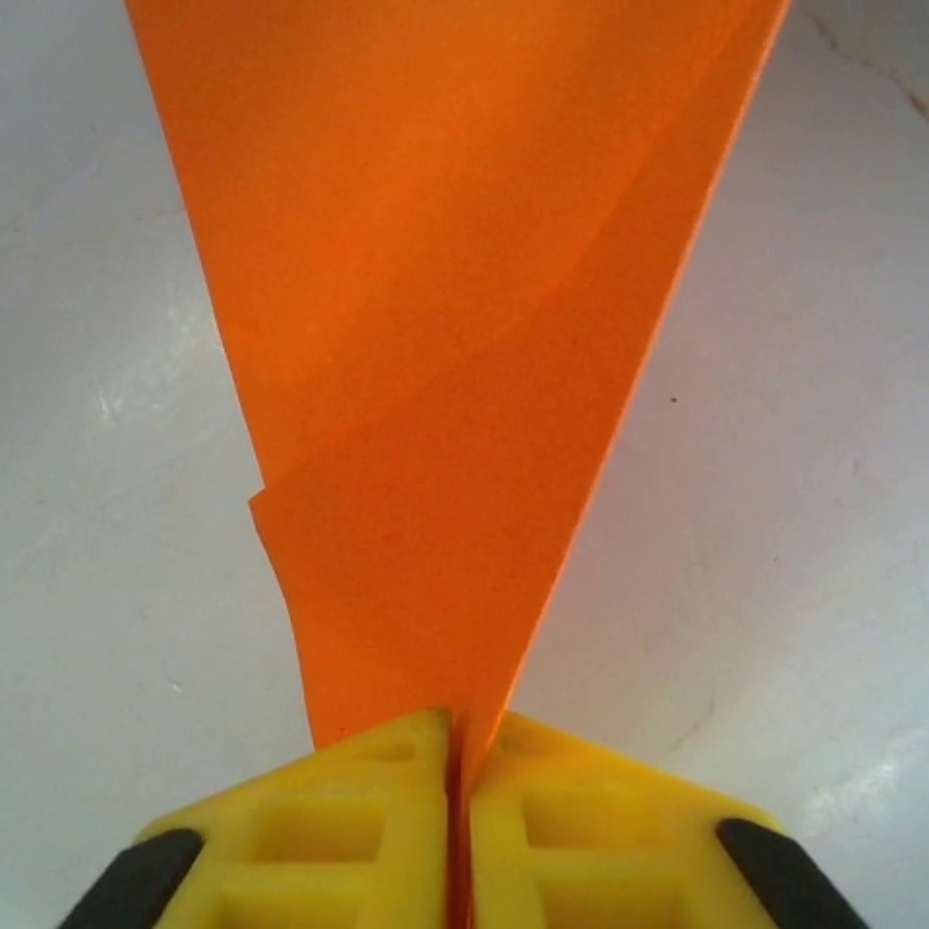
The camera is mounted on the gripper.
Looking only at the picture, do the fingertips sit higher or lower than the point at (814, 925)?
higher
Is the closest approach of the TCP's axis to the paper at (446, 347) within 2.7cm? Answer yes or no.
no
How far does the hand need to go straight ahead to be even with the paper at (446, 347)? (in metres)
approx. 0.037m
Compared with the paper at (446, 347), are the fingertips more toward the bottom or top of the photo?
bottom
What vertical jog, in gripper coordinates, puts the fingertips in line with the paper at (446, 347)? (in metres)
up by 0.039m
